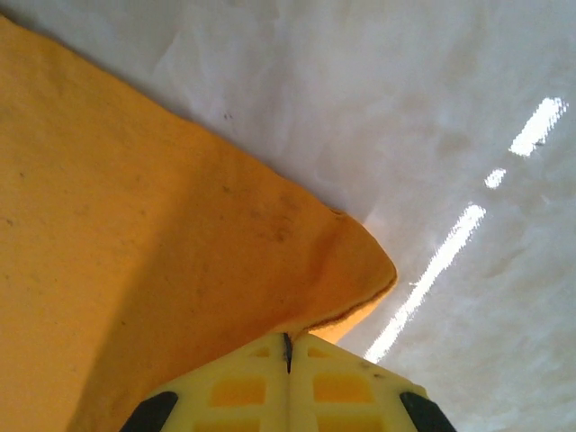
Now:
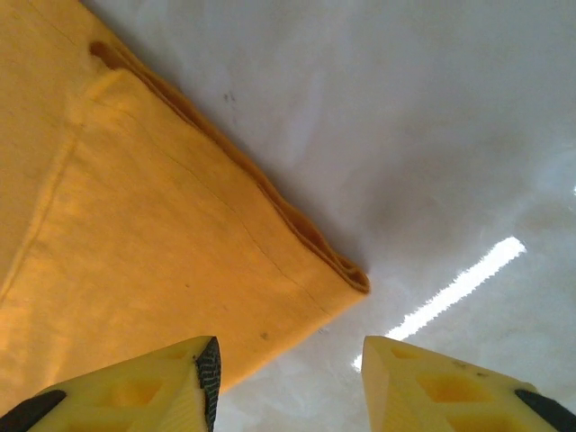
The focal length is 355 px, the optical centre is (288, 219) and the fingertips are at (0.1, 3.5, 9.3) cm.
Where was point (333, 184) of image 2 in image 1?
[312, 159]
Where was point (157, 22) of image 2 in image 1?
[168, 77]
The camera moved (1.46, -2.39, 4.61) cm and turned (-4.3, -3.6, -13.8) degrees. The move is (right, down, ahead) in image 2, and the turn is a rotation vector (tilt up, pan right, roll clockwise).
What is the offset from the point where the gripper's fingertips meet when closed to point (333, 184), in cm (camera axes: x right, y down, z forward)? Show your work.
Same point in image 1: (312, 159)
Lens distortion: small
Corrected for the turn = (312, 159) rotated by (4.3, 3.6, 13.8) degrees = (352, 141)
Disparity in y = 141 − 184 = -43 px
Pixels from centre = 141 − 219 = -78 px
Depth = (focal length × move down − pixels from centre × move ahead) / disparity = (355 × (-2.39) − (-78) × 4.61) / (-43) = (-848.45 − (-359.58)) / (-43) = -488.87 / (-43) = 11.4 cm
Right of the camera = (x − centre x) × depth / focal length = (333 − 288) × 11.4 / 355 = 1.4 cm
Down from the camera = (y − centre y) × depth / focal length = (184 − 219) × 11.4 / 355 = -1.1 cm
From the fingertips = (right, down, depth) − fingertips = (1.4, -1.1, 11.4) − (0.1, 3.5, 9.3) = (1.3, -4.6, 2.1) cm
Is that point where the fingertips would close? no
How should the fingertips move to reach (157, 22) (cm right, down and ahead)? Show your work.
Same point in image 1: (168, 77)
Lens distortion: small
Corrected for the turn = (168, 77) rotated by (4.3, 3.6, 13.8) degrees = (229, 25)
Disparity in x = 229 − 157 = 72 px
Pixels from centre = 229 − 288 = -59 px
Depth = (focal length × move right − pixels from centre × move ahead) / disparity = (355 × 1.46 − (-59) × 4.61) / 72 = (518.3 − (-271.99)) / 72 = 790.29 / 72 = 11.0 cm
Right of the camera = (x − centre x) × depth / focal length = (157 − 288) × 11.0 / 355 = -4.1 cm
Down from the camera = (y − centre y) × depth / focal length = (22 − 219) × 11.0 / 355 = -6.1 cm
From the fingertips = (right, down, depth) − fingertips = (-4.1, -6.1, 11.0) − (0.1, 3.5, 9.3) = (-4.2, -9.6, 1.7) cm
Is that point where the fingertips would close? no
